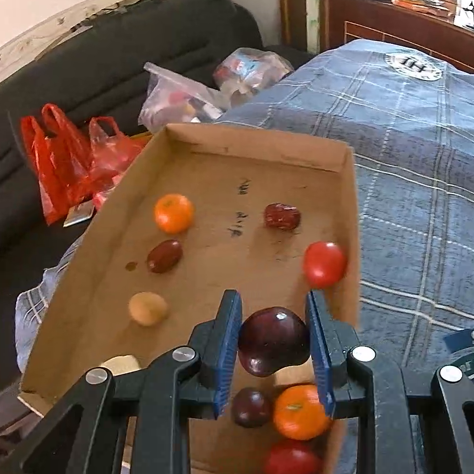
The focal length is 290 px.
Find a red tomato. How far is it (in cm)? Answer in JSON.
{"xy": [325, 261], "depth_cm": 20.7}
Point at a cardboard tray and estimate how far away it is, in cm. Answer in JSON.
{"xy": [232, 171], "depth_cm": 29.8}
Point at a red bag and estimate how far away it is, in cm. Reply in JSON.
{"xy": [57, 151], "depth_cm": 69.6}
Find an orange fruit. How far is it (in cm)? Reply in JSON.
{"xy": [301, 418], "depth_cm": 13.6}
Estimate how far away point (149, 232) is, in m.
0.25
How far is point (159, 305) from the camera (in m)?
0.19
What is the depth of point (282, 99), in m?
0.40
